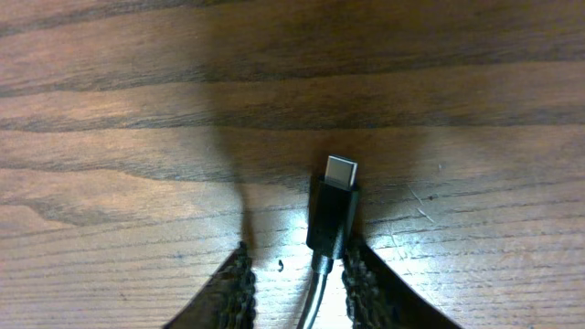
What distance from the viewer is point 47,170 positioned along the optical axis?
0.096 metres

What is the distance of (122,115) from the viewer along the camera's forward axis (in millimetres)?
84

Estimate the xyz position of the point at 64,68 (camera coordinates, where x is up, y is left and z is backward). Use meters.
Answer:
(0.026, 0.062, -0.080)

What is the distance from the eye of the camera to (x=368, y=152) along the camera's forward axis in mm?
80

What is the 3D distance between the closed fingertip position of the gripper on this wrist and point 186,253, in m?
0.037

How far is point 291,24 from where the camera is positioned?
69 millimetres

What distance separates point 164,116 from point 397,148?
6.5cm

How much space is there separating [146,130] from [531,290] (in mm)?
128

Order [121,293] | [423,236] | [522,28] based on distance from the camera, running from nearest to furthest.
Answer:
[522,28] → [423,236] → [121,293]

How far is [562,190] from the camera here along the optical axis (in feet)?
0.256

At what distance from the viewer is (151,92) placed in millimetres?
80

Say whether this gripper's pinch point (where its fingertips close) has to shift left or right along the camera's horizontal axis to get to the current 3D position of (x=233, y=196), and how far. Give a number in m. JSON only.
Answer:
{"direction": "left", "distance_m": 0.017}

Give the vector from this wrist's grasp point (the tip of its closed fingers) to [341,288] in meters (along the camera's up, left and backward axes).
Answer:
(-0.008, -0.018, -0.007)

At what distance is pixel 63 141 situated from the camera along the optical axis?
0.297ft

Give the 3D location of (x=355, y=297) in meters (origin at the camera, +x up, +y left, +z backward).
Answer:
(-0.043, -0.021, -0.095)

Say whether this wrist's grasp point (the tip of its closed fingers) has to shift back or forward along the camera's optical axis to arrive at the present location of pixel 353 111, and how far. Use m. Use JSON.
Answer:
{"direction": "back", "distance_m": 0.019}

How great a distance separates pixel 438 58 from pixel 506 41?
1.4 cm

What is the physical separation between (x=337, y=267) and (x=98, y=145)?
8.5cm

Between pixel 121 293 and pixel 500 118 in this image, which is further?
pixel 121 293

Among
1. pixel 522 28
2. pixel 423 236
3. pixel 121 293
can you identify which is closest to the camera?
pixel 522 28

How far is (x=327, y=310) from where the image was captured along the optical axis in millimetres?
107

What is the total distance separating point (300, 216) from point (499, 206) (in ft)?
0.185

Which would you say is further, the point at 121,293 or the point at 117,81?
the point at 121,293

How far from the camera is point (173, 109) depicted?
0.082 metres

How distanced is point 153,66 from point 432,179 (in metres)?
0.081

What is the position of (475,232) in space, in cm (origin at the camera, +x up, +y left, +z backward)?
(-2.0, -5.5, -8.6)

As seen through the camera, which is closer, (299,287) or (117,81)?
(117,81)
